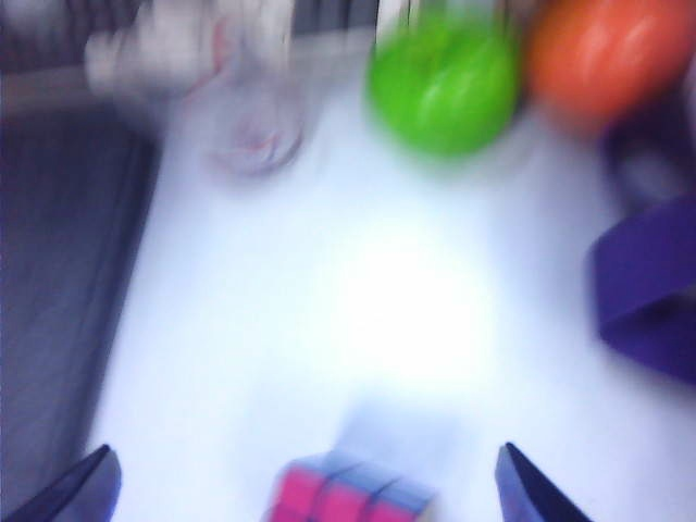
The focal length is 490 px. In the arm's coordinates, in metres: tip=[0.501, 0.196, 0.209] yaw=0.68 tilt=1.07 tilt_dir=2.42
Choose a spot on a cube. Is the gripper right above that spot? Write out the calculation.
Cube: at (355, 495)
Spot straight below the gripper: (446, 499)
Gap right in the image ≈ -0.027 m
Gap up in the image ≈ -0.002 m
Image right, in the arm's axes = (cos(yaw), sin(yaw)) = (cos(0.68), sin(0.68)) = (0.778, 0.629)
Image up, in the arm's axes = (-sin(yaw), cos(yaw)) = (-0.629, 0.778)
Move = gap right * image right + gap up * image up = -0.027 * (0.778, 0.629) + (-0.002) * (-0.629, 0.778) = (-0.020, -0.019) m
Target = tip + move = (0.501, 0.196) + (-0.020, -0.019) = (0.481, 0.177) m
Length of the move = sqrt((-0.020)^2 + (-0.019)^2) = 0.028 m
Lined up (within 0.02 m)? 0.028 >= 0.02, so no
